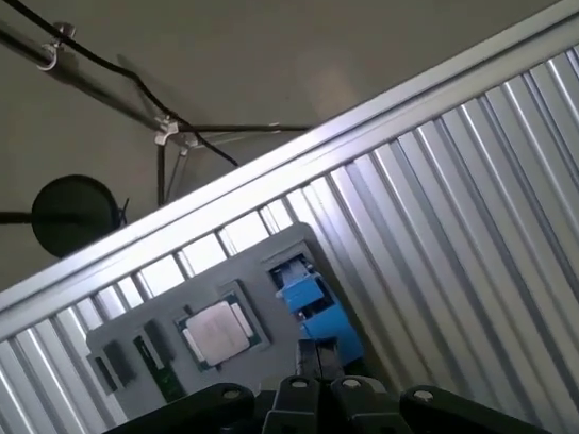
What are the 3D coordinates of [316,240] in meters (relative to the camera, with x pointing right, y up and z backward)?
(0.022, -0.020, -0.343)

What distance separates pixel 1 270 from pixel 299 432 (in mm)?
1316

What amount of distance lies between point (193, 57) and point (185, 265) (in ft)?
3.14

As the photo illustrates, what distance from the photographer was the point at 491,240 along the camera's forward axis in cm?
34.7

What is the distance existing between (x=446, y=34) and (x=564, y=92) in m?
0.92

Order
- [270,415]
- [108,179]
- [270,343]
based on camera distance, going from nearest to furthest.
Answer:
[270,415], [270,343], [108,179]

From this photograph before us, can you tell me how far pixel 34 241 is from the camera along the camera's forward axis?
1133mm

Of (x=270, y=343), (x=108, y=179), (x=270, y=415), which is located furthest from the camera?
(x=108, y=179)

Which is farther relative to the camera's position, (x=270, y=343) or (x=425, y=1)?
(x=425, y=1)

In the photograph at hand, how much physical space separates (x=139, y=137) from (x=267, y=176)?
90.1cm

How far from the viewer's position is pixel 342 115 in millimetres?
348

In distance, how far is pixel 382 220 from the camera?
0.35 m

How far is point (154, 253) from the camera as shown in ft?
1.13

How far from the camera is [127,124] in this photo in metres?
1.14

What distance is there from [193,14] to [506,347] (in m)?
1.15

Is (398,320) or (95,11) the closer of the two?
(398,320)

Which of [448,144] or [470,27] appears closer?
[448,144]

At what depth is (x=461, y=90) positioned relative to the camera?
13.87 inches

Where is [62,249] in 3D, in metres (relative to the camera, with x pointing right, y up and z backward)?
(-0.598, -0.086, -1.087)

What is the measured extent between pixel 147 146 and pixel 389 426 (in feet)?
3.76

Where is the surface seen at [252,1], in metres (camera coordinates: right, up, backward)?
(-0.102, 0.595, -1.168)

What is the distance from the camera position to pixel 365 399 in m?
0.11

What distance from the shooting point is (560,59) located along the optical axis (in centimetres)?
35.4
